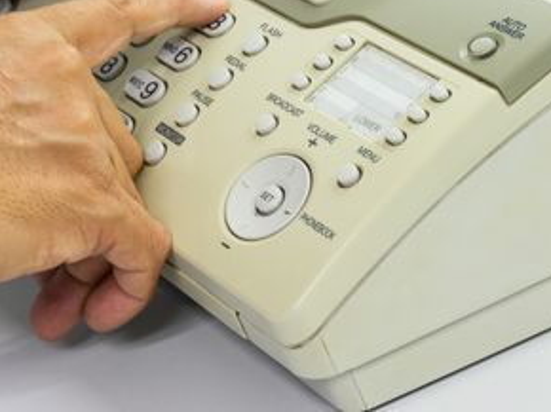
depth reading for the round button at (266, 196) (mm) = 810
depth reading for the surface at (200, 264) (mm) = 814
depth reading for the surface at (18, 114) (mm) = 830
